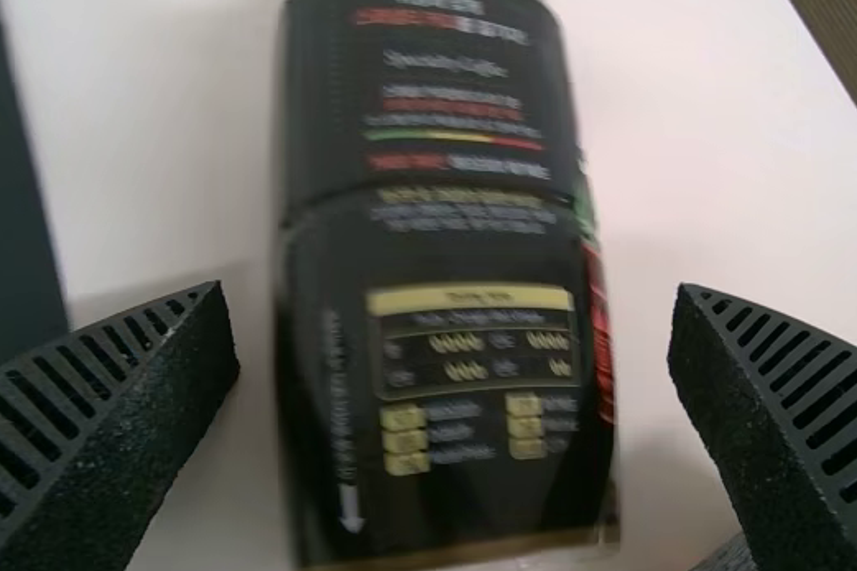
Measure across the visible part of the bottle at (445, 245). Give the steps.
True span ≈ 5.7 cm
Edge pixels: (278, 257), (597, 236)
Span in pixels = √((597 − 278)² + (257 − 236)²) = 320 px
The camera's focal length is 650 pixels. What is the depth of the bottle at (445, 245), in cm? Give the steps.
Depth = focal length × true span ÷ span in pixels = 650 × 5.7 ÷ 320 = 11.6 cm
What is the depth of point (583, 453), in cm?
10.6
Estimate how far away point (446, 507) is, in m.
0.096
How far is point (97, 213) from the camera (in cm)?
15.7
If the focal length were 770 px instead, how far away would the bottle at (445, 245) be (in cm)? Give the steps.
Depth = focal length × true span ÷ span in pixels = 770 × 5.7 ÷ 320 = 13.7 cm
